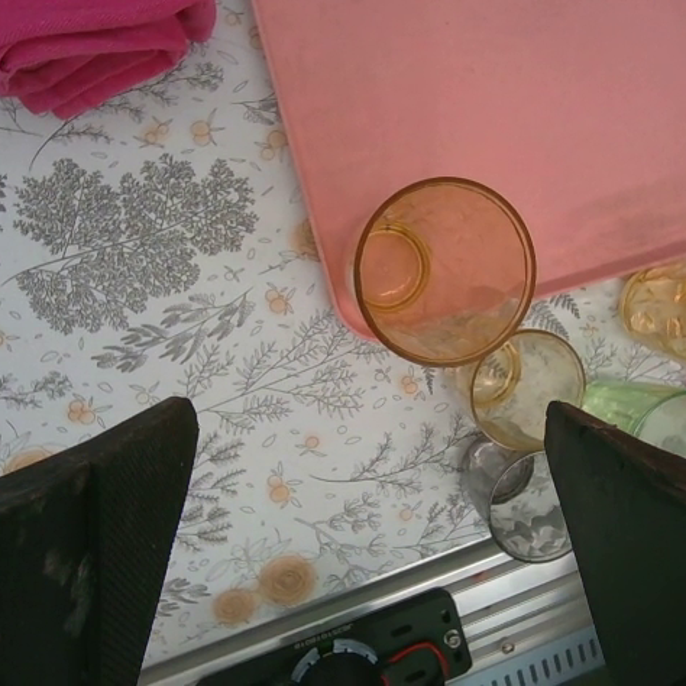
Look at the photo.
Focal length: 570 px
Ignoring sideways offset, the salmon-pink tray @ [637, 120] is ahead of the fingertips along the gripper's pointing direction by 301 millimeters.
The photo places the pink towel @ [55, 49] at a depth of 273 millimeters.
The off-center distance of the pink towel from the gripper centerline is 154 millimeters left.
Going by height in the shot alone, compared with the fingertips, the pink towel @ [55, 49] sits higher.
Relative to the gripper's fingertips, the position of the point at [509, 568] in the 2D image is lower.
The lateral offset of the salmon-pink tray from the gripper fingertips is 192 millimeters right.
